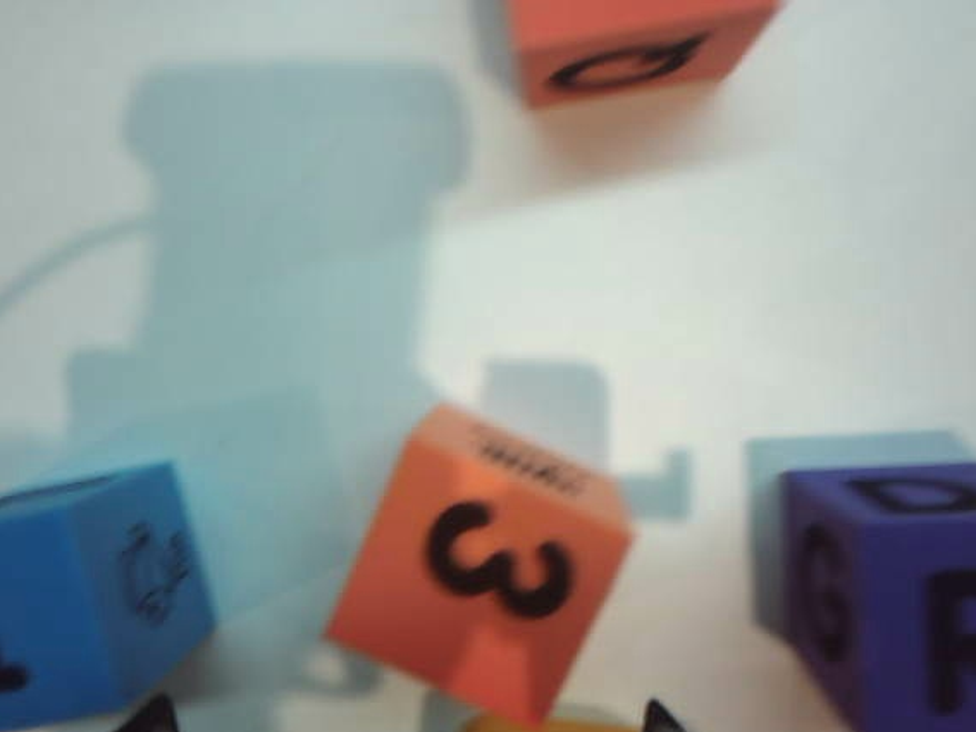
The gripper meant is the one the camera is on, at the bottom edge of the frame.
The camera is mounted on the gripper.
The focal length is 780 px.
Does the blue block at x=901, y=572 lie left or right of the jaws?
right
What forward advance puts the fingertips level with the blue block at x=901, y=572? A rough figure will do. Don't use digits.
six centimetres
